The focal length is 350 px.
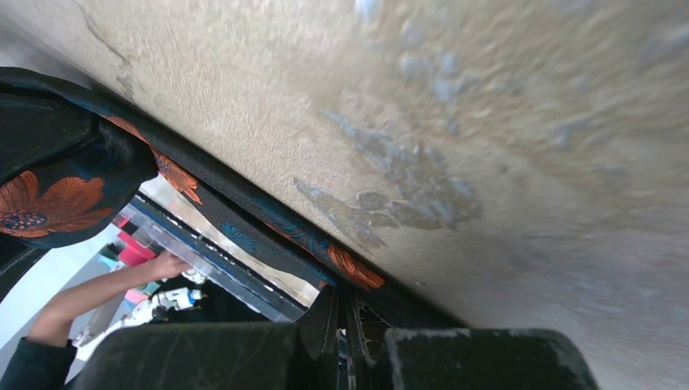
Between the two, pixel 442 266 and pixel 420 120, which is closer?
pixel 420 120

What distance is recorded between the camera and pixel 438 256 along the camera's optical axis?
8.5 centimetres

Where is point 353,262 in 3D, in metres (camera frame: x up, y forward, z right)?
(-0.021, 0.120, 0.001)

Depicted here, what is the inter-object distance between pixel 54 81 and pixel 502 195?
149 millimetres

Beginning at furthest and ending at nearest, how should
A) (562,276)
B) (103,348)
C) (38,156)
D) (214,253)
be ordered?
1. (214,253)
2. (38,156)
3. (562,276)
4. (103,348)

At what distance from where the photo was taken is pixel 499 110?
0.140 ft

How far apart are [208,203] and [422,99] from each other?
126 mm

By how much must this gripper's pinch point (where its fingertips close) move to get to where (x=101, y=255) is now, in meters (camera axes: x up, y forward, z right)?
(-0.346, 2.243, -1.706)

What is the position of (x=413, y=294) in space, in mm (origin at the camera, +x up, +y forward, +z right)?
(-32, 120, 21)

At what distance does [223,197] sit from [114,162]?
0.04 m

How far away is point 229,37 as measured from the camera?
0.06 metres

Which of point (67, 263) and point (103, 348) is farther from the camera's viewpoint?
point (67, 263)

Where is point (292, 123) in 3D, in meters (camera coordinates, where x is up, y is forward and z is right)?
(0.016, 0.072, -0.012)

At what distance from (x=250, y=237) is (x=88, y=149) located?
2.72 inches

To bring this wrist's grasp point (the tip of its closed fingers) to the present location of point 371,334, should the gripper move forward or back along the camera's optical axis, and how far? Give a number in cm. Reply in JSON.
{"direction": "back", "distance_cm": 5.9}

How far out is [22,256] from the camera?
0.14 m

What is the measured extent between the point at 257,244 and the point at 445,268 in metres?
0.10

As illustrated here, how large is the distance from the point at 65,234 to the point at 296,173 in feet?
0.35

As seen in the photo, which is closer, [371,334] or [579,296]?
[579,296]

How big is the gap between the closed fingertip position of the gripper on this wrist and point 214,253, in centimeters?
25.9

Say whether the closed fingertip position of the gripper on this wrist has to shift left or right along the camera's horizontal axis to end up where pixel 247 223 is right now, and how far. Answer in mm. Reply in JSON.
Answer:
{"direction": "left", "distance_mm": 39}

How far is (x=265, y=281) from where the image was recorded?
0.34m

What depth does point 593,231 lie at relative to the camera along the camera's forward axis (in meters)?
0.05

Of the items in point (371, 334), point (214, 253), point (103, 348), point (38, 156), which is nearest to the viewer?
point (103, 348)

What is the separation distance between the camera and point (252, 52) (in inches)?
2.39

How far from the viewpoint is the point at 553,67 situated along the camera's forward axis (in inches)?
1.38

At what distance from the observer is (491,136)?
4.7 cm
